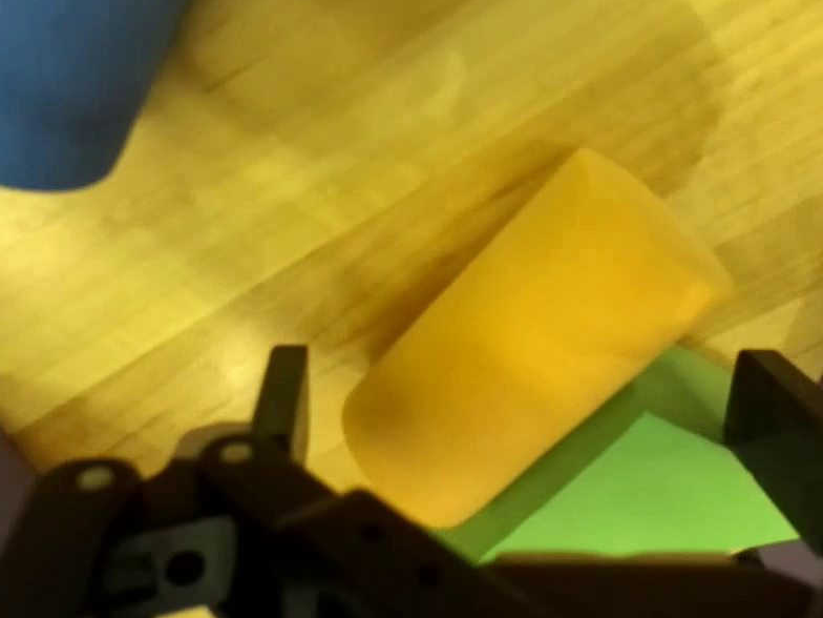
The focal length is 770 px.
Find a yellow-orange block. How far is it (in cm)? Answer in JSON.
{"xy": [590, 284], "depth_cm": 13.9}
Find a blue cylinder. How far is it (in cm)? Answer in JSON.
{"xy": [25, 0], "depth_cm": 10.0}
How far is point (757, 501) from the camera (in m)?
0.171
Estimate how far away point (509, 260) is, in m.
0.150
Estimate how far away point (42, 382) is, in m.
0.186
